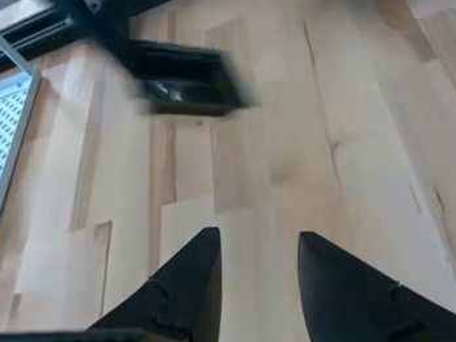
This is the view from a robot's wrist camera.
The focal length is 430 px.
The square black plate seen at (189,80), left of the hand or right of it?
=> left
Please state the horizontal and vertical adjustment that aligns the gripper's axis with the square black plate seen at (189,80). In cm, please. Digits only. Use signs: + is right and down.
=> -2.9, -2.4
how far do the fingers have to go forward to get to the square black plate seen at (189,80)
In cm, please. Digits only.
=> 13.9
